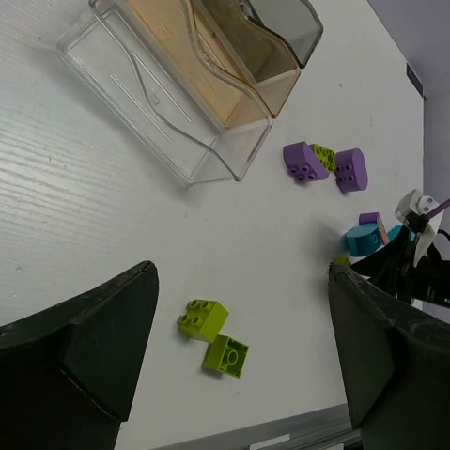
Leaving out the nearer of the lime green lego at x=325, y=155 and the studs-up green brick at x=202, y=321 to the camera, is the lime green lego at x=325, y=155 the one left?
Yes.
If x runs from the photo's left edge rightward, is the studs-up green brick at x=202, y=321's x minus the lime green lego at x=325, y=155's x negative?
Yes.
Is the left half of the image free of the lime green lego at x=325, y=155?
Yes.
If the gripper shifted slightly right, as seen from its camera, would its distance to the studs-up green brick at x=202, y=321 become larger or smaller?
Larger.
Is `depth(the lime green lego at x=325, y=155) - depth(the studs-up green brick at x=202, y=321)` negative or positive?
Positive.
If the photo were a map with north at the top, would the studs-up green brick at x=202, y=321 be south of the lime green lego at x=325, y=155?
Yes.
